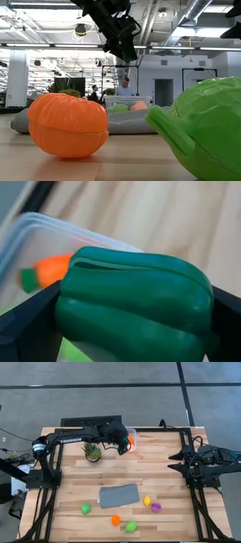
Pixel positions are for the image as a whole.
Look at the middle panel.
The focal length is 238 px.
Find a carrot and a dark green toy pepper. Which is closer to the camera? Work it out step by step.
Carrot: pixel (51, 268), depth ≈ 27.7 cm
Dark green toy pepper: pixel (132, 308), depth ≈ 7.7 cm
Depths: 7.7 < 27.7
Closer to the camera: dark green toy pepper
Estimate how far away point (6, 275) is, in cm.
32.2
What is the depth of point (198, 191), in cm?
34.1
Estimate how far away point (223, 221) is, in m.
0.318
